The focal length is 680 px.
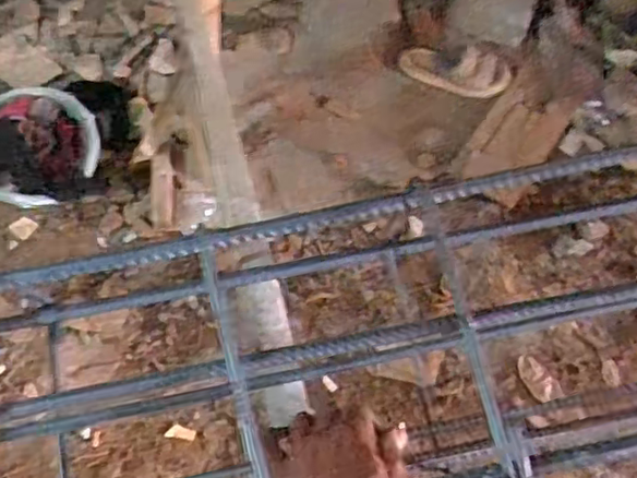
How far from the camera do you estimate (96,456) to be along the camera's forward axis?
1.28 m

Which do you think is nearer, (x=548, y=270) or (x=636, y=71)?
(x=548, y=270)

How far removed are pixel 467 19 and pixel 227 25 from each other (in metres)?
0.59

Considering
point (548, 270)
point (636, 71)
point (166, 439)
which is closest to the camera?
point (166, 439)

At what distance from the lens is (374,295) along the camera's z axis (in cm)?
142.9

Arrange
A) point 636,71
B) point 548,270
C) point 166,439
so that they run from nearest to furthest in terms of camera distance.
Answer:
point 166,439
point 548,270
point 636,71

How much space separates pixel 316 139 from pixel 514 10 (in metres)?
0.59

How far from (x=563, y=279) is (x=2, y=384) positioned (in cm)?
115.2

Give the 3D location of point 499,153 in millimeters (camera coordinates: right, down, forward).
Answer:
(418, -198, 1571)

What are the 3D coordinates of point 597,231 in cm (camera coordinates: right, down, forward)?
(57.8, -1.5, 140.7)

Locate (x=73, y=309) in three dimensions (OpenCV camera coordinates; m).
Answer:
(-0.203, 0.058, 0.564)

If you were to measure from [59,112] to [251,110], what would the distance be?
0.43 metres

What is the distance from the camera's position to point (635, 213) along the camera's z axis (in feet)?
4.94

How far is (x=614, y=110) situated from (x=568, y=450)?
816 millimetres

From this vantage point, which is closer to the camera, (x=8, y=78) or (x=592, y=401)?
(x=592, y=401)

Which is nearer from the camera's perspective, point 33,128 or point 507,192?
point 33,128

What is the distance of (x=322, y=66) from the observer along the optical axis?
5.294 ft

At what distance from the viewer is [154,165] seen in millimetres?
1439

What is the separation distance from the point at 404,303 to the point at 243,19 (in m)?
0.80

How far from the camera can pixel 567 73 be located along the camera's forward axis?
157.8 cm

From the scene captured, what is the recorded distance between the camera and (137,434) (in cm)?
129.1

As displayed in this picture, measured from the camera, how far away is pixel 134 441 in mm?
1285

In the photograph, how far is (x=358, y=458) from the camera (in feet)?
1.57
